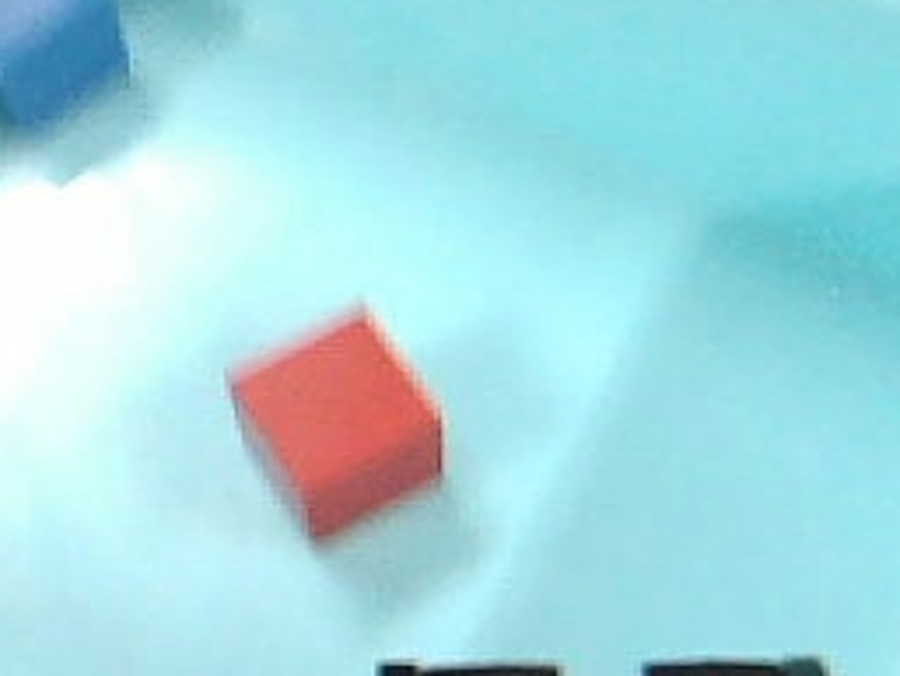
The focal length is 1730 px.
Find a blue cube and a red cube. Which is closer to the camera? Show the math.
Blue cube: at (19, 22), depth ≈ 43.0 cm
Red cube: at (334, 418), depth ≈ 37.7 cm
Comparison: 37.7 < 43.0
Answer: red cube
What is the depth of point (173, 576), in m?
0.393
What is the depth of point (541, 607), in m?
0.396
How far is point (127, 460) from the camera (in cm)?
40.6
